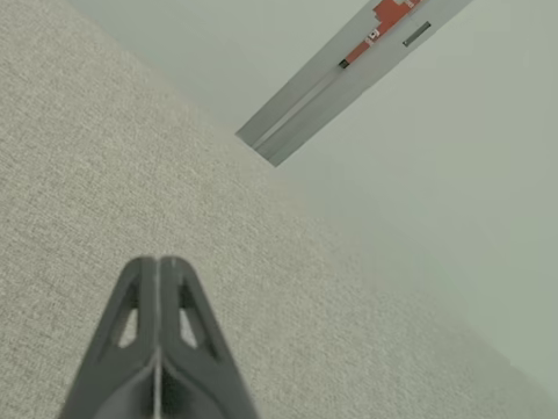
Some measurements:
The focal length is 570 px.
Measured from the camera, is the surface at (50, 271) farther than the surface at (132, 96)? no
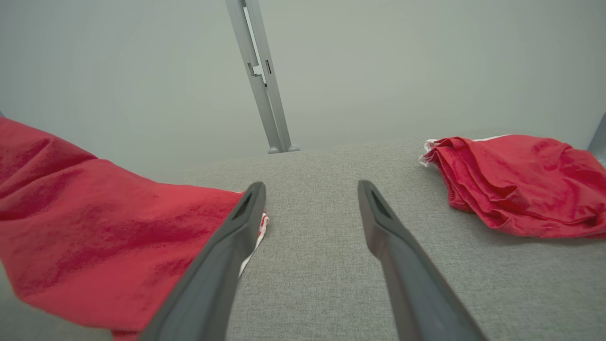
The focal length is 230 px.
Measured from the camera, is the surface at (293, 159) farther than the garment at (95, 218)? yes
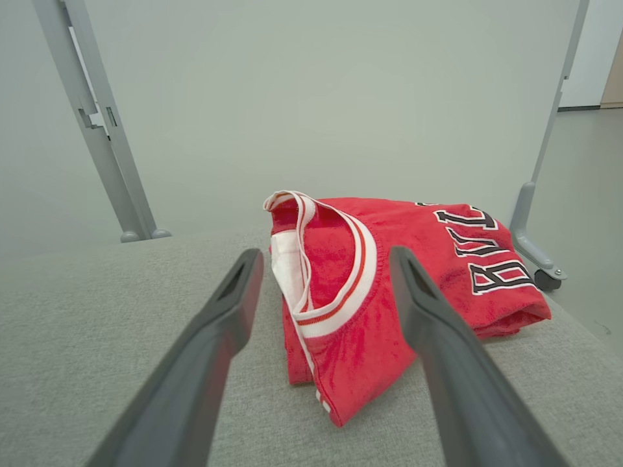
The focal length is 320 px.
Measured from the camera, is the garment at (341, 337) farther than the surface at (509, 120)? no
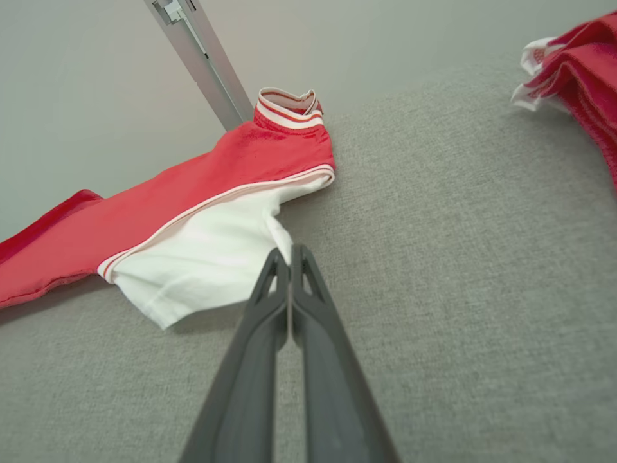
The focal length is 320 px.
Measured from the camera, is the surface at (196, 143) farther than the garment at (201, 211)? yes
